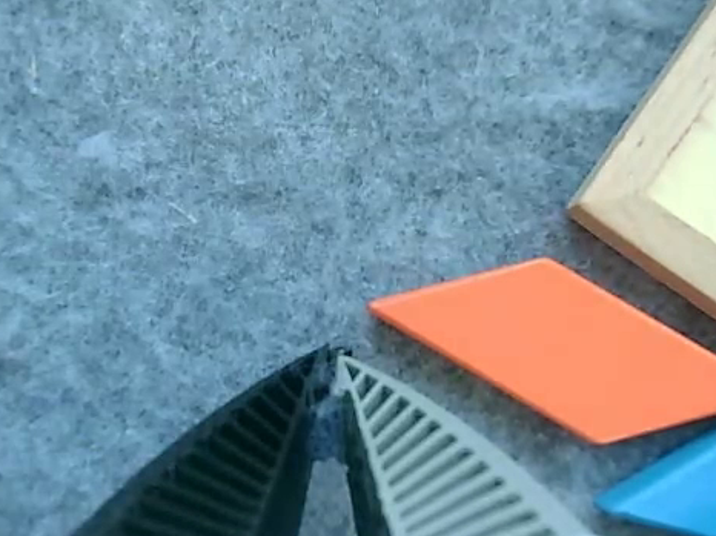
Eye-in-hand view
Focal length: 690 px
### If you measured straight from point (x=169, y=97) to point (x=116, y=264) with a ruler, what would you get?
34 millimetres

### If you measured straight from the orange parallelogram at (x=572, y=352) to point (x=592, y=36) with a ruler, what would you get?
63 millimetres

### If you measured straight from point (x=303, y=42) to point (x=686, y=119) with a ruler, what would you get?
74 millimetres

